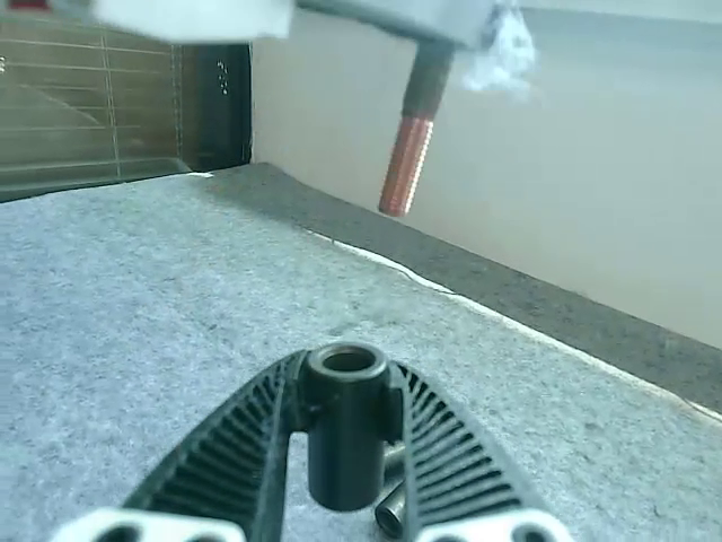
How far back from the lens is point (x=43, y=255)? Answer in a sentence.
Looking through the camera, point (x=43, y=255) is about 0.467 m away.

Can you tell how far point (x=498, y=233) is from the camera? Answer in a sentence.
From where the picture was taken, point (x=498, y=233) is about 0.540 m away.

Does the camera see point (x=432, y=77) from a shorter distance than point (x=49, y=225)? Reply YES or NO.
YES.

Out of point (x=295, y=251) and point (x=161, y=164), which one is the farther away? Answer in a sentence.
Of point (x=295, y=251) and point (x=161, y=164), the more distant from the viewpoint is point (x=161, y=164).

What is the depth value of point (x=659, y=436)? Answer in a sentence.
By my estimate, point (x=659, y=436) is 0.325 m from the camera.

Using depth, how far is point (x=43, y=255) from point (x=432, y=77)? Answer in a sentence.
The Euclidean distance from point (x=43, y=255) to point (x=432, y=77) measures 0.467 m.

